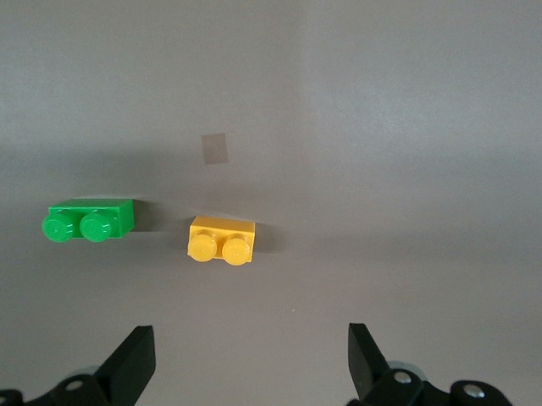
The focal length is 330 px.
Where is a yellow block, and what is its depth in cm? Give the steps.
Pixel: (223, 238)
Edges: (189, 237), (253, 244)
Size in the image = √((253 − 189)² + (244 − 237)²) = 64 px
True size ≈ 6.1 cm
Depth = focal length × true size / size in the image = 330 × 6.1 / 64 = 31.5 cm
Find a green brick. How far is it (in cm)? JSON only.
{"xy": [96, 220], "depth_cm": 28.4}
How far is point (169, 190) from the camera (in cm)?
33.7
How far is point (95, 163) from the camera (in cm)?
32.5
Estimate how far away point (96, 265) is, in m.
0.348
